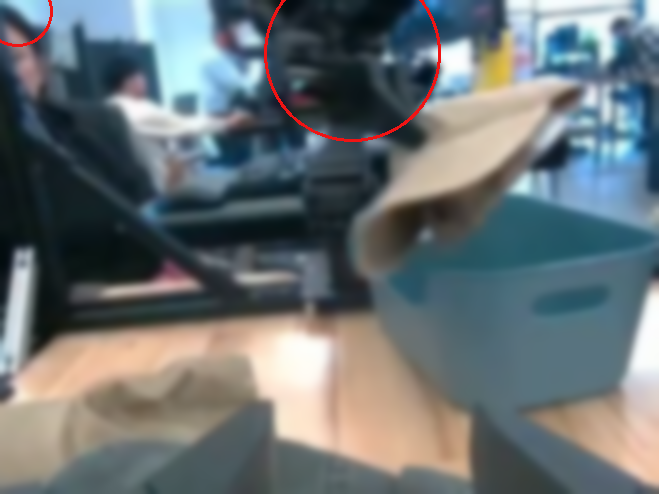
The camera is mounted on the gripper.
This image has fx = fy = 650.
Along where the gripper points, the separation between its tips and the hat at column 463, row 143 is 35.6 cm.
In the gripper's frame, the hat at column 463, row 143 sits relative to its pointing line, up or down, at 1.1 cm up.
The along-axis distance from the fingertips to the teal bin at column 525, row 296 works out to 33.1 cm.
